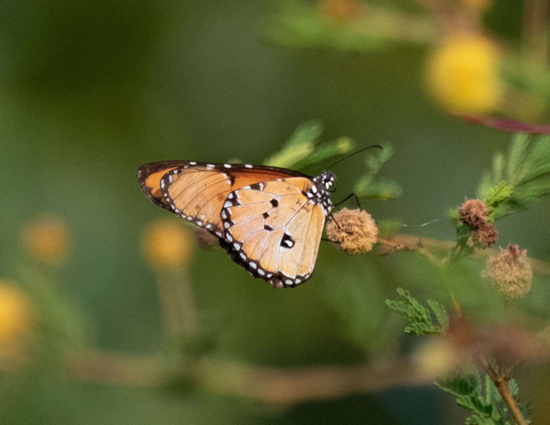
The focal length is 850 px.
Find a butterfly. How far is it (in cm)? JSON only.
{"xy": [248, 211], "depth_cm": 18.6}
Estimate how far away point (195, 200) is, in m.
0.183
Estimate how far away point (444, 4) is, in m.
0.222
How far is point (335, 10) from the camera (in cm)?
22.4
